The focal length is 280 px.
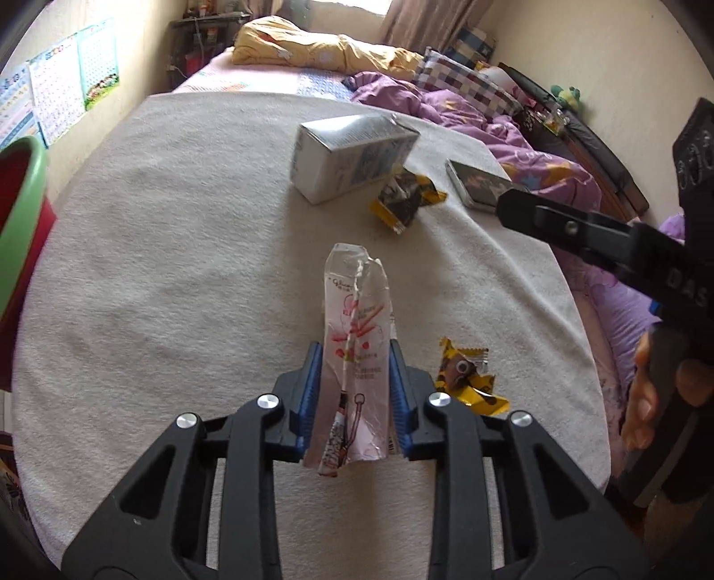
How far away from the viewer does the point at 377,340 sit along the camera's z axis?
0.11 m

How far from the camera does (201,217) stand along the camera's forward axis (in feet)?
0.55

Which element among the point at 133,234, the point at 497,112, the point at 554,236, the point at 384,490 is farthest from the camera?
the point at 497,112

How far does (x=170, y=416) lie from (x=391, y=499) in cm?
12.4

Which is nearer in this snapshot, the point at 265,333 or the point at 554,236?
the point at 554,236

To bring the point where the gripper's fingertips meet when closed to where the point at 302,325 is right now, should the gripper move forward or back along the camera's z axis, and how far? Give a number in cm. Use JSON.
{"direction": "forward", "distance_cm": 2.1}

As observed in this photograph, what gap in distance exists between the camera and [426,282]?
7.61 inches

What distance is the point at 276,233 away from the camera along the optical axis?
17.9 centimetres

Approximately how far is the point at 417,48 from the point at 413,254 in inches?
110.96

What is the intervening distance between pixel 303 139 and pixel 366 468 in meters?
0.21

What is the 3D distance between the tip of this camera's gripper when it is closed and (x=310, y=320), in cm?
3.7

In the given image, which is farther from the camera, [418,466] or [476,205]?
[476,205]

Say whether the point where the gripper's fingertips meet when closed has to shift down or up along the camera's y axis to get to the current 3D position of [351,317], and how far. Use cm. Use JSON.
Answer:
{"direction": "up", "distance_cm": 2.0}

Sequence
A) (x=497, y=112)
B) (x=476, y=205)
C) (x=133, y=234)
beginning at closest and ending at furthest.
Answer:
(x=133, y=234) < (x=476, y=205) < (x=497, y=112)

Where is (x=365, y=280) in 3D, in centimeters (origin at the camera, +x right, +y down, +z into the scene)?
(0.4, 0.0, 11.7)

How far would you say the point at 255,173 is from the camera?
203 mm

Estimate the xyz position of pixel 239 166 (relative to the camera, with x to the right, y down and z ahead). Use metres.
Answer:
(-0.097, -0.095, 0.202)

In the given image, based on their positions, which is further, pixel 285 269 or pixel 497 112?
pixel 497 112

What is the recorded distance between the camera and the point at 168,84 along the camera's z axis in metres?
1.59

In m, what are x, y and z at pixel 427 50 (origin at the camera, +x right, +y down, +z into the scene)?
(0.444, -1.414, 1.205)

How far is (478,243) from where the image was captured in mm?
236

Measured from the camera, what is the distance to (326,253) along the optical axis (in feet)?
0.60

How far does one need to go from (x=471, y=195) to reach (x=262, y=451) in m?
0.28

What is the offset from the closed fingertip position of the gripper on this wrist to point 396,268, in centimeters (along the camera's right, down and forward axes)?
(2.9, -4.2, 6.1)

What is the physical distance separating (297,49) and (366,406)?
1.73 meters

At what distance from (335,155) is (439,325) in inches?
5.24

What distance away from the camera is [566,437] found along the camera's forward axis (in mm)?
153
